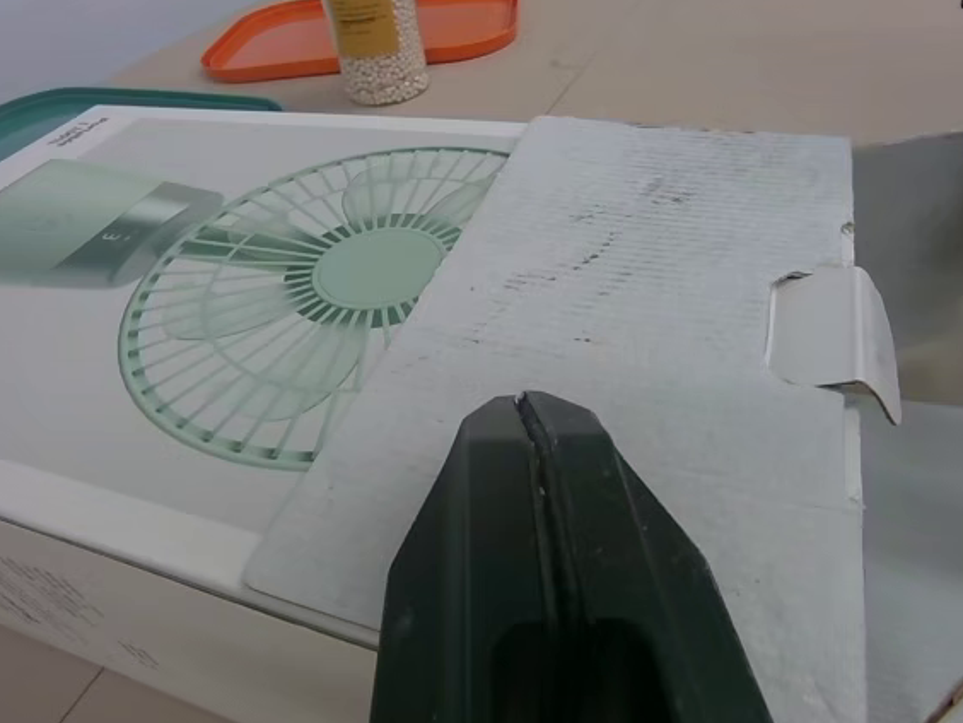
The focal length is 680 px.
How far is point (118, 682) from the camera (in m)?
0.18
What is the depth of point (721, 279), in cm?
13.2
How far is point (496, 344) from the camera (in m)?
0.13
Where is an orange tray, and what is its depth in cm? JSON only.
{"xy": [472, 5], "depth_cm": 58.5}
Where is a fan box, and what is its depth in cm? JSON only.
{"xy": [197, 277], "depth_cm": 15.7}
